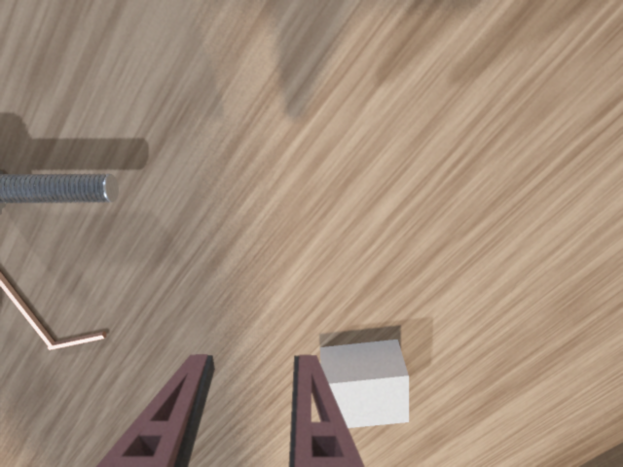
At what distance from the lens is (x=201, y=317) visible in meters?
0.18

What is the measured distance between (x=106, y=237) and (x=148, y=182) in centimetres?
3.2

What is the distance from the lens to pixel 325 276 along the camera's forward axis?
0.545ft

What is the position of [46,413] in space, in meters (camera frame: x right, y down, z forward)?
(-0.141, 0.096, 0.205)

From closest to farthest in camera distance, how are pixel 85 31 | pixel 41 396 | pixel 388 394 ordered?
pixel 85 31
pixel 388 394
pixel 41 396

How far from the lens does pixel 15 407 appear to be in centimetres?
20.2

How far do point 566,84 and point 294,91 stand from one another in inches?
3.60

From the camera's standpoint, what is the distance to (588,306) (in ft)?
0.58

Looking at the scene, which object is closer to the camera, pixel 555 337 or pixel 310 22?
pixel 310 22

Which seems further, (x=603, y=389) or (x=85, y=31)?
(x=603, y=389)

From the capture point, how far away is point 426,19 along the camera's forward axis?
0.12 metres

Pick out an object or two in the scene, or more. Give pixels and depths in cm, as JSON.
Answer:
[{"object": "bolt", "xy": [57, 189], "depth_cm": 12.8}, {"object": "hex key", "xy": [38, 323], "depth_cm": 17.3}, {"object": "block", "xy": [368, 381], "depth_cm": 16.7}]

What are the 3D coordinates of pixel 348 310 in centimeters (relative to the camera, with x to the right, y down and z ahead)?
(1.7, 3.5, 17.5)

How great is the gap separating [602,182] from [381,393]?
0.12 meters

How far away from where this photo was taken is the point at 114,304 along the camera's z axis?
6.73 inches

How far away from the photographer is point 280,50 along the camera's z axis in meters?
0.12

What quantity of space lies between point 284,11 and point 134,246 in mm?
104

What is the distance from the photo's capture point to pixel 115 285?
16.6 centimetres
